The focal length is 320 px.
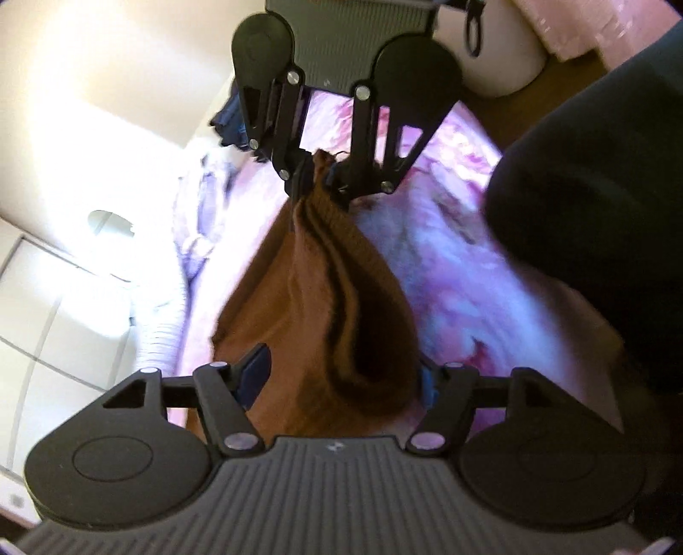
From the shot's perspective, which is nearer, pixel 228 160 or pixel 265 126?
pixel 265 126

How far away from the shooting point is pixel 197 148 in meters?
1.229

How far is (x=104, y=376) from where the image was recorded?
146.0cm

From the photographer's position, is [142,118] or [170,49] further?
[142,118]

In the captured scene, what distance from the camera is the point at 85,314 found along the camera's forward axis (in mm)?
1554

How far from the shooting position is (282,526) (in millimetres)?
39

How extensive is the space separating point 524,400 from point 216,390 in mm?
85

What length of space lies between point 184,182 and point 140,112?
0.550 meters

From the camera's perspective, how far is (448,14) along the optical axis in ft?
1.970

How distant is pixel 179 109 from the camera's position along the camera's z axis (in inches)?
47.12

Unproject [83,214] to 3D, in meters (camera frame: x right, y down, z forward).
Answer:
(-1.617, -0.377, 1.540)

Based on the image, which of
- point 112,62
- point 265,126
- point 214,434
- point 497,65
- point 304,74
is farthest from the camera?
point 112,62

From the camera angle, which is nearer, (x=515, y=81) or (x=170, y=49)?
(x=515, y=81)

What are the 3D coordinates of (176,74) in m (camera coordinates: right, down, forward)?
(-0.699, -0.878, 1.070)

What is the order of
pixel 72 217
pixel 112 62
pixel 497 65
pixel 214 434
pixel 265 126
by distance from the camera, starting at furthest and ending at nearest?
pixel 72 217 > pixel 112 62 > pixel 497 65 > pixel 265 126 > pixel 214 434

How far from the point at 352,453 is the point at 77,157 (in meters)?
1.998

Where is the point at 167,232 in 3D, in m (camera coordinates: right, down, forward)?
(-0.583, -0.143, 0.987)

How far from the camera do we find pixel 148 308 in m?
0.963

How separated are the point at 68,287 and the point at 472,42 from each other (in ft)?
7.981

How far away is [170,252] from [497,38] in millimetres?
1254

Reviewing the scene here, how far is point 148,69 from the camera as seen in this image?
40.12 inches

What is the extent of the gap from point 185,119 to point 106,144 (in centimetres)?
50.4

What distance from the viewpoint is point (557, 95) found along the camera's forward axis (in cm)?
66.4
